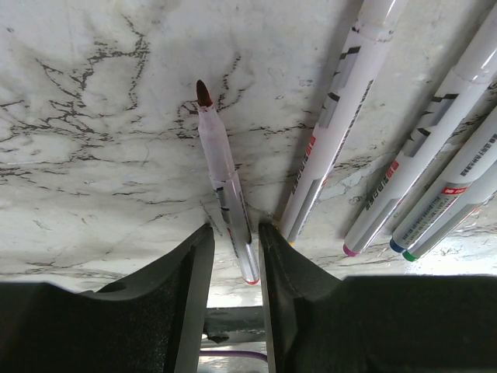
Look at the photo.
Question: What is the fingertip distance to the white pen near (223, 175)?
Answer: Roughly 48 mm.

